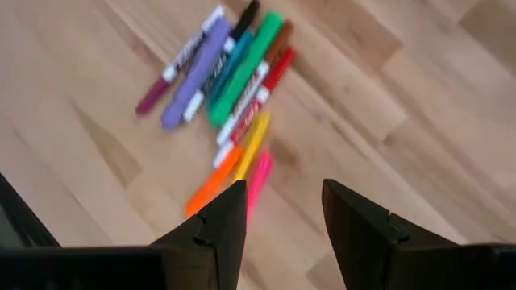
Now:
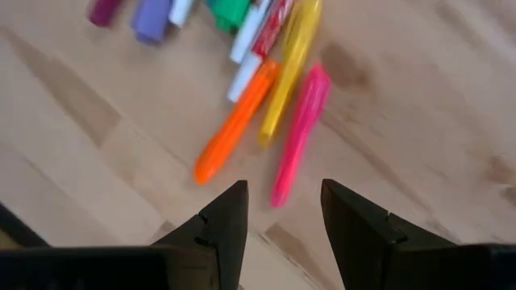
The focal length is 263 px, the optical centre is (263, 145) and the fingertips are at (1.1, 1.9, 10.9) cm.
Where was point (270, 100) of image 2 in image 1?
[237, 169]
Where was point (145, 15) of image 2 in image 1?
[170, 114]
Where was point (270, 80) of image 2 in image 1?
[238, 157]
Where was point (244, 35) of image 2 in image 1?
[225, 130]
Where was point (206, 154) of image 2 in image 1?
[195, 199]
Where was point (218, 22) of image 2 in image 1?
[211, 121]
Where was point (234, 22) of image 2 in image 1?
[220, 122]
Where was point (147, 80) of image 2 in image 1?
[164, 150]
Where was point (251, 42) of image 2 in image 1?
[229, 134]
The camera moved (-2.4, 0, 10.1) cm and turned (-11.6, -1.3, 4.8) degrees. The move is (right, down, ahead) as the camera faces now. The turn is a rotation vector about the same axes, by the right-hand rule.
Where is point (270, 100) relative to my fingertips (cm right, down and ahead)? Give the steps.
In image 1: (237, 169)
Lens distortion: small
Without the rotation = (237, 169) rotated by (11.6, 1.3, -4.8) degrees = (243, 117)
Shift in x = 243 - 270 = -27 px
Pixels from centre = 243 - 263 = -20 px
Depth = (focal length × move right - pixels from centre × move ahead) / shift = (263 × (-2.4) - (-20) × 10.1) / (-27) = (-631.2 - (-202)) / (-27) = -429.2 / (-27) = 15.9 cm
Right of the camera = (x - centre x) × depth / focal length = (270 - 263) × 15.9 / 263 = 0.4 cm
Down from the camera = (y - centre y) × depth / focal length = (100 - 145) × 15.9 / 263 = -2.7 cm
From the fingertips = (right, down, depth) - fingertips = (0.4, -2.7, 15.9) - (1.1, 1.9, 10.9) = (-0.7, -4.6, 5.0) cm
If I closed now, would that point be between the fingertips? no
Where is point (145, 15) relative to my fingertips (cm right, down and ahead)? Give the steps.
In image 1: (170, 114)
Lens distortion: small
Without the rotation = (170, 114) rotated by (11.6, 1.3, -4.8) degrees = (168, 67)
Shift in y = 67 - 15 = 52 px
Pixels from centre = 67 - 145 = -78 px
Depth = (focal length × move down - pixels from centre × move ahead) / shift = (263 × 0 - (-78) × 10.1) / 52 = (0 - (-787.8)) / 52 = 787.8 / 52 = 15.1 cm
Right of the camera = (x - centre x) × depth / focal length = (145 - 263) × 15.1 / 263 = -6.8 cm
Down from the camera = (y - centre y) × depth / focal length = (15 - 145) × 15.1 / 263 = -7.5 cm
From the fingertips = (right, down, depth) - fingertips = (-6.8, -7.5, 15.1) - (1.1, 1.9, 10.9) = (-7.9, -9.4, 4.2) cm
If I closed now, would that point be between the fingertips? no
